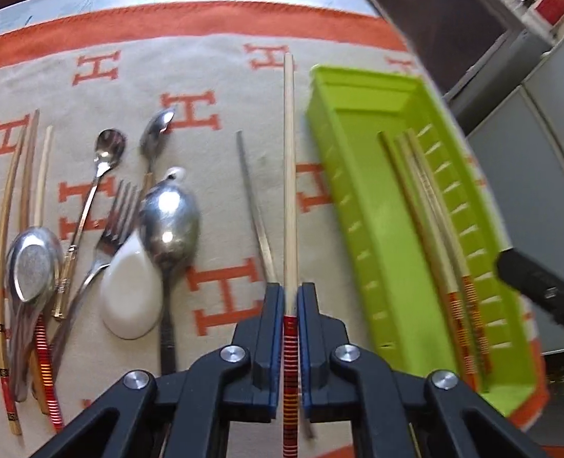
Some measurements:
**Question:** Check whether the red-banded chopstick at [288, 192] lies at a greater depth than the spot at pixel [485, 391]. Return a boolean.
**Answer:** False

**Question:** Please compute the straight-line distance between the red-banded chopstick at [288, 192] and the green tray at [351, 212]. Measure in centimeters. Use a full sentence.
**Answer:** The segment joining the red-banded chopstick at [288, 192] and the green tray at [351, 212] has a length of 7.7 centimeters.

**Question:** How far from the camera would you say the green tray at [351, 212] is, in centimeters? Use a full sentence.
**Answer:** The range from the camera to the green tray at [351, 212] is 20.6 centimeters.

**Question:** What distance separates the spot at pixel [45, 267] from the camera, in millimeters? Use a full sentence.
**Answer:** From the viewpoint of this photo, the spot at pixel [45, 267] is 154 millimeters away.

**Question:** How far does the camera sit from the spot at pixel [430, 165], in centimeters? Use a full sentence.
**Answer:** Seen from the camera, the spot at pixel [430, 165] lies at a depth of 26.2 centimeters.

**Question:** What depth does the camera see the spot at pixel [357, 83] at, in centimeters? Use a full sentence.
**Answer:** The z-distance from the camera to the spot at pixel [357, 83] is 24.6 centimeters.

